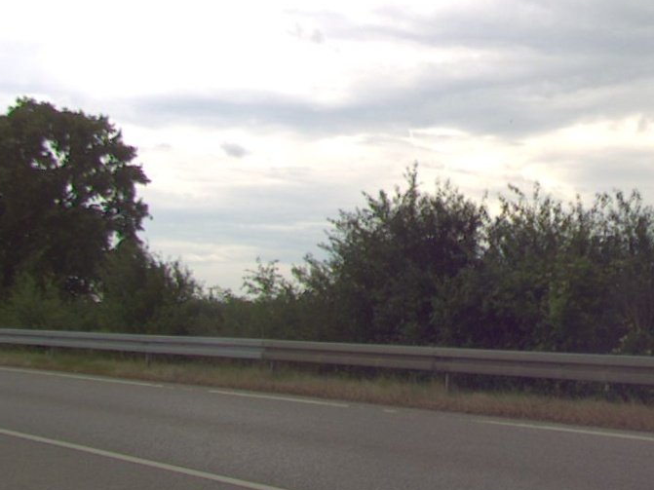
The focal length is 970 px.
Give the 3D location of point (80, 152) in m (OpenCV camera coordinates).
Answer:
(-8.53, -3.18, 37.28)

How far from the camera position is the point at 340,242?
19.1 metres

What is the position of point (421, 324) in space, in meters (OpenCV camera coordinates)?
(1.56, 1.27, 15.85)

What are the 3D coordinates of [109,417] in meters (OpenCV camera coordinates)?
(-2.62, 2.09, 12.76)

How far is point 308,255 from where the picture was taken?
59.3ft

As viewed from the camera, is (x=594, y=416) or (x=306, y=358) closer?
(x=594, y=416)

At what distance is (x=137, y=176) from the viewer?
1576 inches

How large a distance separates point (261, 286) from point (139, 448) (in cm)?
945

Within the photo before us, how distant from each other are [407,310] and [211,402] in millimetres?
3437

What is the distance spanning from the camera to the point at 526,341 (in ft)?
47.1

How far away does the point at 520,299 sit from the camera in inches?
562

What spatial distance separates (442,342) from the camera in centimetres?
1527

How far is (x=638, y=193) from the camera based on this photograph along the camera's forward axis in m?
13.0

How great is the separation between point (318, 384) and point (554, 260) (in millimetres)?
4054

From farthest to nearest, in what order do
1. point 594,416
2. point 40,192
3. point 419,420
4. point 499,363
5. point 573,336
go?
point 40,192
point 573,336
point 499,363
point 419,420
point 594,416

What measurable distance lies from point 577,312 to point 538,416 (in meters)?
2.28

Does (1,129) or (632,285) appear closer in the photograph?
(632,285)

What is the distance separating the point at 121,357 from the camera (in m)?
23.1

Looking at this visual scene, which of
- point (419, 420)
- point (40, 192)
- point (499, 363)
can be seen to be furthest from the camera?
point (40, 192)

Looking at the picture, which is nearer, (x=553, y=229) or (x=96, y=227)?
(x=553, y=229)

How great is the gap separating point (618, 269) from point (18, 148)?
28.0m

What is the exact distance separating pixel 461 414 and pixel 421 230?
4923mm

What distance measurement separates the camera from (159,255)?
22797 millimetres
